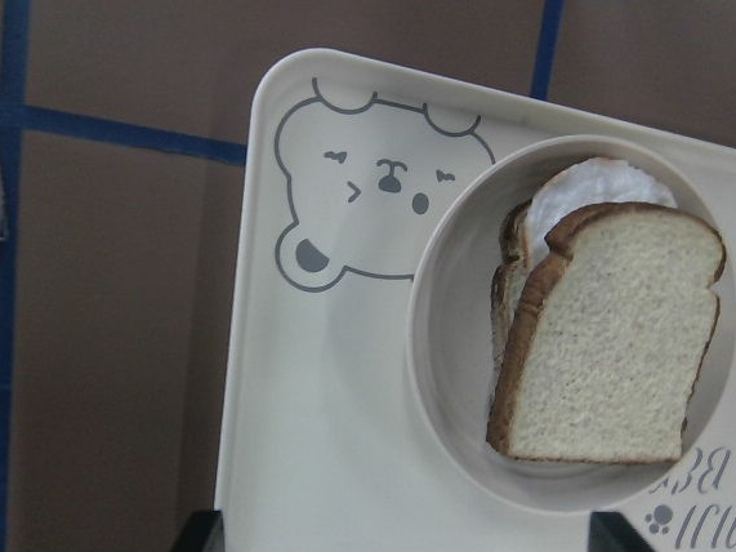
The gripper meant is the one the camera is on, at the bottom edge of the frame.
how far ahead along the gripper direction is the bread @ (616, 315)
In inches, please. 5.3 in more.
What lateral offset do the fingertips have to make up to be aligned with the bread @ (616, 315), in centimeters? Close to 11.3 cm right.
